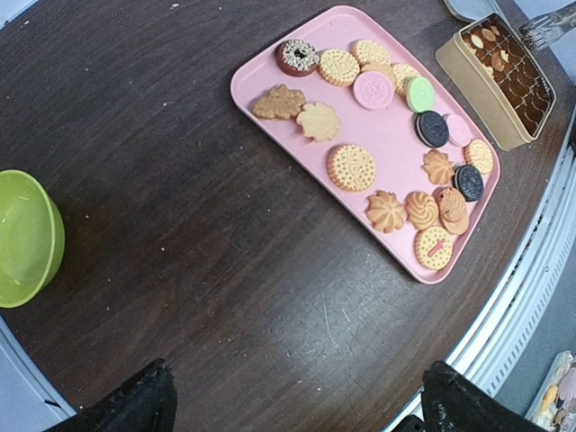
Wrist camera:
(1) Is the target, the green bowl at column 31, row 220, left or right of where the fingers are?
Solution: Left.
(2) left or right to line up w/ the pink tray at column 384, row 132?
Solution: Right.
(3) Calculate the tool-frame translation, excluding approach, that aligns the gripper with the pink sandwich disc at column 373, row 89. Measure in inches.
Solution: 3.1 inches right; 3.8 inches up.
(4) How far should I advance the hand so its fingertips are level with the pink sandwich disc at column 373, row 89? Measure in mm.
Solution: 270 millimeters.
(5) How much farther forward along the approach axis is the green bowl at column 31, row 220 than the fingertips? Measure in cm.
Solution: 12.8 centimeters.
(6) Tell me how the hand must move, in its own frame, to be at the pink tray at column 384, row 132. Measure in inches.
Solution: 3.7 inches right; 2.0 inches up; 10.4 inches forward.
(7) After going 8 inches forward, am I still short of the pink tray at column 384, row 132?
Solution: Yes.
